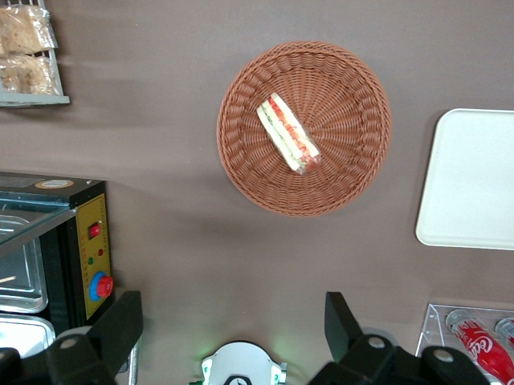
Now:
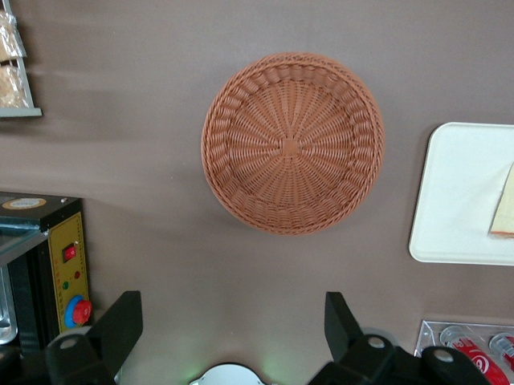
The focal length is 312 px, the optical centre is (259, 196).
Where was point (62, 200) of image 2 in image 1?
[87, 182]
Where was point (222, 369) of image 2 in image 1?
[234, 346]
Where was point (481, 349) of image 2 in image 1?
[486, 331]
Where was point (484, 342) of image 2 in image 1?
[490, 325]
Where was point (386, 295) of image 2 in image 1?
[393, 278]
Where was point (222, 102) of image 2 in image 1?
[236, 89]
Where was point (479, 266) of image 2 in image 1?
[486, 251]
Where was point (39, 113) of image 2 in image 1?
[68, 101]
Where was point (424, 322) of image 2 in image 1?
[430, 305]
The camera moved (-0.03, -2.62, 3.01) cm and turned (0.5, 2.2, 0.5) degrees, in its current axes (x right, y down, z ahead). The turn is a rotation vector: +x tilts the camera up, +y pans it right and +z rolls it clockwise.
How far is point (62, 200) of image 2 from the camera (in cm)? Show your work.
Same point in image 1: (87, 182)
Lens distortion: small
Without the rotation = (87, 182) rotated by (-0.5, -2.2, -0.5) degrees = (71, 186)
Disparity in y = 186 - 200 = -14 px
Pixels from centre = 186 - 196 = -10 px
Depth = (focal length * move down - pixels from centre * move ahead) / disparity = (312 * (-2.62) - (-10) * 3.01) / (-14) = (-817.44 - (-30.1)) / (-14) = -787.34 / (-14) = 56.2 cm
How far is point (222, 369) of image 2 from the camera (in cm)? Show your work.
Same point in image 1: (234, 346)
Lens distortion: small
Without the rotation = (234, 346) rotated by (-0.5, -2.2, -0.5) degrees = (223, 350)
Disparity in y = 350 - 369 = -19 px
Pixels from centre = 350 - 196 = 154 px
Depth = (focal length * move down - pixels from centre * move ahead) / disparity = (312 * (-2.62) - 154 * 3.01) / (-19) = (-817.44 - 463.54) / (-19) = -1280.98 / (-19) = 67.4 cm
